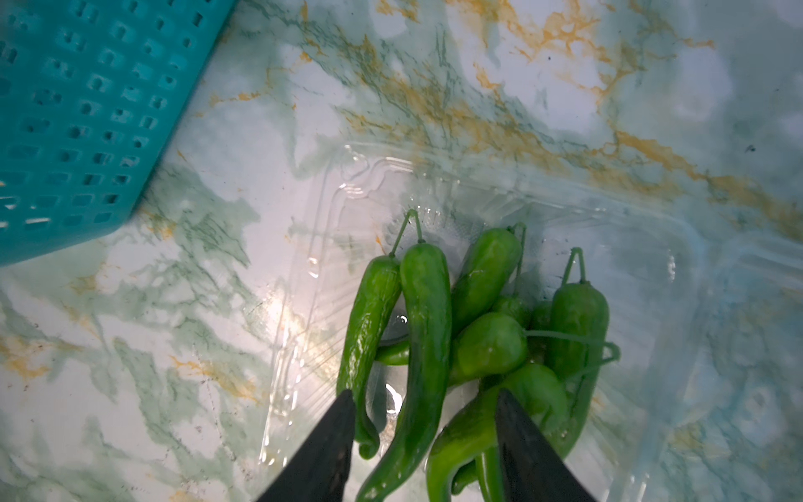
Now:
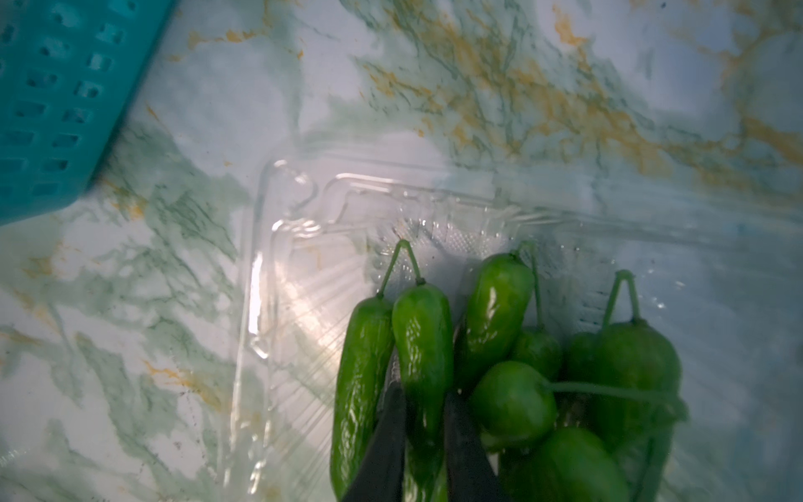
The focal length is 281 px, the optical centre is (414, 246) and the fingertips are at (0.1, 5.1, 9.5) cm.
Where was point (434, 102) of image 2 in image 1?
[394, 134]
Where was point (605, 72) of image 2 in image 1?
[515, 106]
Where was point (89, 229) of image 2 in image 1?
[128, 249]
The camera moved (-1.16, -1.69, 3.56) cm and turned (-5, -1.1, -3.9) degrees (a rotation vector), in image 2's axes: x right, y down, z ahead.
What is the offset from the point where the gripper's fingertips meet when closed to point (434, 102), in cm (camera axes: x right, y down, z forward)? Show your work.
Match in image 1: (394, 134)
Lens distortion: small
Without the rotation = (394, 134) rotated by (5, 1.1, 3.9) degrees = (408, 104)
Disparity in x = 408 − 434 = -26 px
Pixels from centre = 408 − 414 = -6 px
Depth = (focal length × move right − pixels from centre × move ahead) ÷ disparity = (281 × (-1.16) − (-6) × 3.56) ÷ (-26) = (-325.96 − (-21.36)) ÷ (-26) = -304.6 ÷ (-26) = 11.7 cm
Right of the camera ≈ 0.8 cm
Down from the camera ≈ -5.6 cm
Offset = (right, down, depth) − fingertips = (0.8, -5.6, 11.7) − (0.1, 5.1, 9.5) = (0.7, -10.7, 2.2) cm
Between the fingers? no
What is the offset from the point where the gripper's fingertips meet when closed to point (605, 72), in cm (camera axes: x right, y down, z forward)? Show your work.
Match in image 1: (515, 106)
Lens distortion: small
Without the rotation = (515, 106) rotated by (5, 1.1, 3.9) degrees = (537, 81)
Disparity in x = 537 − 605 = -68 px
Pixels from centre = 537 − 414 = 123 px
Depth = (focal length × move right − pixels from centre × move ahead) ÷ disparity = (281 × (-1.16) − 123 × 3.56) ÷ (-68) = (-325.96 − 437.88) ÷ (-68) = -763.84 ÷ (-68) = 11.2 cm
Right of the camera ≈ 7.6 cm
Down from the camera ≈ -6.5 cm
Offset = (right, down, depth) − fingertips = (7.6, -6.5, 11.2) − (0.1, 5.1, 9.5) = (7.5, -11.6, 1.7) cm
Between the fingers? no
